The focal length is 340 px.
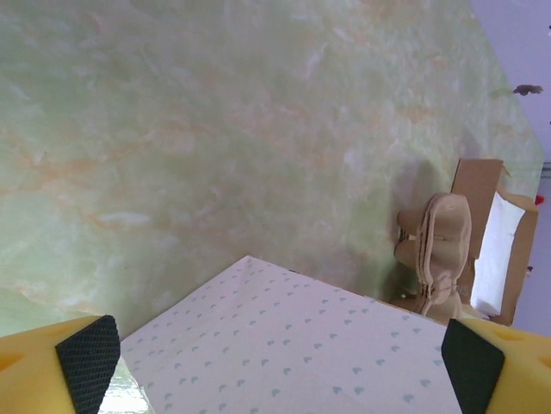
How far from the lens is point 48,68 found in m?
0.179

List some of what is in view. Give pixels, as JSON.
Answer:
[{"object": "cardboard box", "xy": [486, 232]}]

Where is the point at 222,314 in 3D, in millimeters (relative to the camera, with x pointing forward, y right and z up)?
(209, -33, -67)

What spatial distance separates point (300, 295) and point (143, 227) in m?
0.109

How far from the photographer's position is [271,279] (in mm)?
230

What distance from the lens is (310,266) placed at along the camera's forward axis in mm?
318

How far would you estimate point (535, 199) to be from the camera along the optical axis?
81.6cm

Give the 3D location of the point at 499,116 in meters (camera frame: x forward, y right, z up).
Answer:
(0.579, 0.388, 0.157)

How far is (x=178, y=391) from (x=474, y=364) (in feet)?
0.447

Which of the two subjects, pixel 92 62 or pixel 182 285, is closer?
pixel 92 62

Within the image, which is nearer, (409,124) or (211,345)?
(211,345)

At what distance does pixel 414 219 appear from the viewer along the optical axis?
1.241ft

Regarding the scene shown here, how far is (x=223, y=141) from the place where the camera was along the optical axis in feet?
0.817

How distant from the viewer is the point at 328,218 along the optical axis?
0.328 m

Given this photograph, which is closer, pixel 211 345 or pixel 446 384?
pixel 446 384

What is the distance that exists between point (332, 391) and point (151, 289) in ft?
0.451

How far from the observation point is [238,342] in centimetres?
18.2

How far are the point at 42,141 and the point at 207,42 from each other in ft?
0.405
